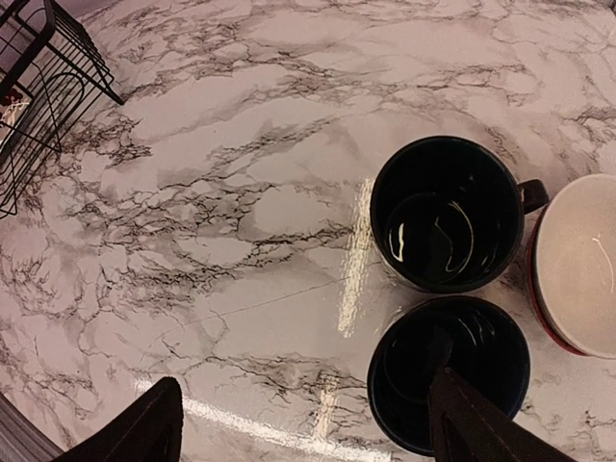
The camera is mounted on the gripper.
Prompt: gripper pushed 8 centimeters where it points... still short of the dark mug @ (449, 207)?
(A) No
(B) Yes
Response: B

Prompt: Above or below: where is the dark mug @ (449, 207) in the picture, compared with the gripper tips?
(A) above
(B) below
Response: A

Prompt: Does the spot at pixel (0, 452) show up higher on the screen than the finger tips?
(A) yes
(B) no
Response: B

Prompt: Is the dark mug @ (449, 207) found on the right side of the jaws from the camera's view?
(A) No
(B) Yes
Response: B

